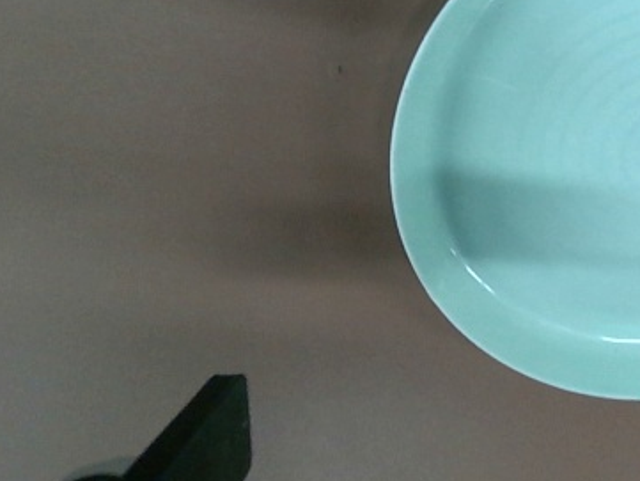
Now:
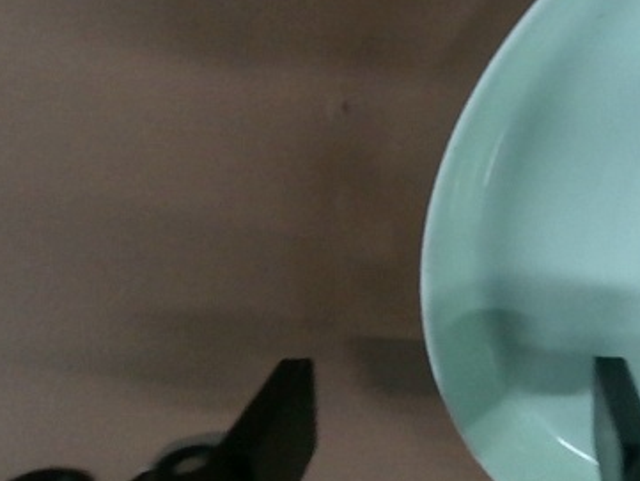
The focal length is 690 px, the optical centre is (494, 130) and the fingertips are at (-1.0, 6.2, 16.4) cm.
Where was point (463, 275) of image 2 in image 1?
[418, 165]
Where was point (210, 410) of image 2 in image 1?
[259, 269]
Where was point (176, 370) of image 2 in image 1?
[237, 239]
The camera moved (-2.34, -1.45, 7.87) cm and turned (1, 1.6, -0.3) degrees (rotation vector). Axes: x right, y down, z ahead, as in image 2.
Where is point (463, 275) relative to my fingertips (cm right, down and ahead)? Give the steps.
Same point in image 1: (418, 165)
Lens distortion: small
With the camera's turn undone = (418, 165) rotated by (-1, -1.6, 0.3) degrees = (398, 177)
Shift in y = 177 - 275 = -98 px
Pixels from centre = 177 - 130 = 47 px
Depth = (focal length * move down - pixels from centre * move ahead) / shift = (690 * (-1.45) - 47 * 7.87) / (-98) = (-1000.5 - 369.89) / (-98) = -1370.39 / (-98) = 14.0 cm
Right of the camera = (x - centre x) * depth / focal length = (463 - 494) * 14.0 / 690 = -0.6 cm
Down from the camera = (y - centre y) * depth / focal length = (275 - 130) * 14.0 / 690 = 2.9 cm
From the fingertips = (right, down, depth) - fingertips = (-0.6, 2.9, 14.0) - (-1.0, 6.2, 16.4) = (0.4, -3.3, -2.4) cm
Between the fingers? no
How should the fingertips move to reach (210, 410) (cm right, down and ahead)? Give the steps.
Same point in image 1: (259, 269)
Lens distortion: small
With the camera's turn undone = (259, 269) rotated by (-1, -1.6, 0.3) degrees = (236, 282)
Shift in y = 282 - 410 = -128 px
Pixels from centre = 282 - 130 = 152 px
Depth = (focal length * move down - pixels from centre * move ahead) / shift = (690 * (-1.45) - 152 * 7.87) / (-128) = (-1000.5 - 1196.24) / (-128) = -2196.74 / (-128) = 17.2 cm
Right of the camera ≈ -7.2 cm
Down from the camera ≈ 7.1 cm
From the fingertips = (right, down, depth) - fingertips = (-7.2, 7.1, 17.2) - (-1.0, 6.2, 16.4) = (-6.2, 0.9, 0.8) cm
Between the fingers? no
